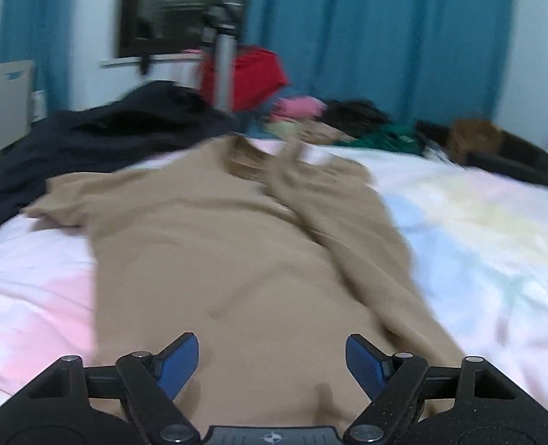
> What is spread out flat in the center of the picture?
A tan long-sleeved shirt
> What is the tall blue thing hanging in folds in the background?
It is a curtain.
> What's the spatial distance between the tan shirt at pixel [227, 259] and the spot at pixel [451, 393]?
9.9 inches
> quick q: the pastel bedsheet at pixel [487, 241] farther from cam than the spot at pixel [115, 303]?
yes
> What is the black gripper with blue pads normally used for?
Grasping and holding objects
